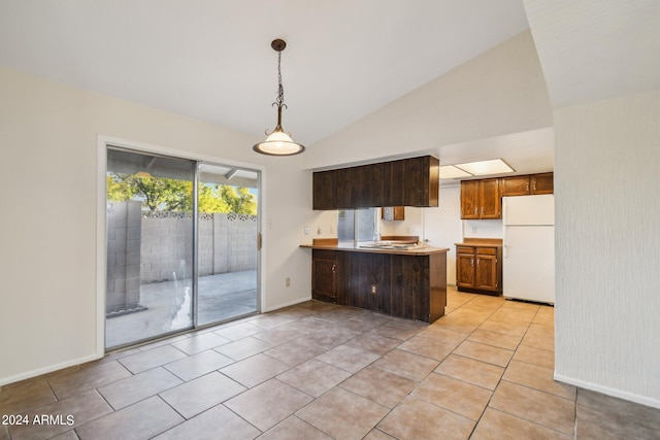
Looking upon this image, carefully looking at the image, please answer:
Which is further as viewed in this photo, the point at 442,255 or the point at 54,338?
the point at 442,255

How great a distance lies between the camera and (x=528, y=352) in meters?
3.02

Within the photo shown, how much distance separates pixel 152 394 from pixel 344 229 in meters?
4.26

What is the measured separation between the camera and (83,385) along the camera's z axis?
94.2 inches

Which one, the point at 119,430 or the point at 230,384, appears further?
the point at 230,384

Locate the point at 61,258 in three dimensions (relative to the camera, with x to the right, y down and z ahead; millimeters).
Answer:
(-2416, 343, 2688)

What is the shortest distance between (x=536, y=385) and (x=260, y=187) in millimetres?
3804

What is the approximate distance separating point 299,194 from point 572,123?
3572 mm

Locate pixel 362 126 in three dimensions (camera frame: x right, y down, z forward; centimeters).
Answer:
(46, -132, 422)

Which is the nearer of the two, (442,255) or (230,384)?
(230,384)

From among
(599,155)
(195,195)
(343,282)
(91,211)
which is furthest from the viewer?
(343,282)

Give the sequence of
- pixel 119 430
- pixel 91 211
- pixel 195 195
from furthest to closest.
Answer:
pixel 195 195, pixel 91 211, pixel 119 430

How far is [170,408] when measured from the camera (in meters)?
2.08

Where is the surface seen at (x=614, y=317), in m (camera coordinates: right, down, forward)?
(2.17, 0.75, 2.29)

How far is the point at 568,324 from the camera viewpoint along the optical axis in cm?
246

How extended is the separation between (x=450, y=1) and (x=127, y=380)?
413cm

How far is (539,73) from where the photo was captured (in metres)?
2.80

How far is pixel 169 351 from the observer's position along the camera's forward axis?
3035 mm

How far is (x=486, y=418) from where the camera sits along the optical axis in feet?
6.49

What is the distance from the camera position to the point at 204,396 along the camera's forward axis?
2234 millimetres

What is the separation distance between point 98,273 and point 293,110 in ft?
9.08

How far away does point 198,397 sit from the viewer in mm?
2223

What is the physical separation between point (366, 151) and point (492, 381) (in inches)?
117
